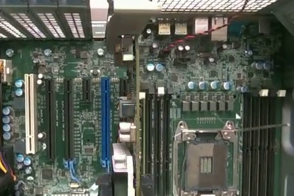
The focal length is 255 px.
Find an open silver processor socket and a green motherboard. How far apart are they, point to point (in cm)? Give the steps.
Open silver processor socket: at (206, 163), depth ≈ 29.3 cm
Green motherboard: at (79, 140), depth ≈ 28.6 cm
Offset across the image ≈ 14.9 cm
Depth offset = 29.3 − 28.6 = 0.7 cm
Distance = √(offset across the image² + depth offset²) = √(14.9² + 0.7²) = 14.9 cm
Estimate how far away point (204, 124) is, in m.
0.291
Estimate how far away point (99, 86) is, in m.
0.285
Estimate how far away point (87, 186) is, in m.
0.287
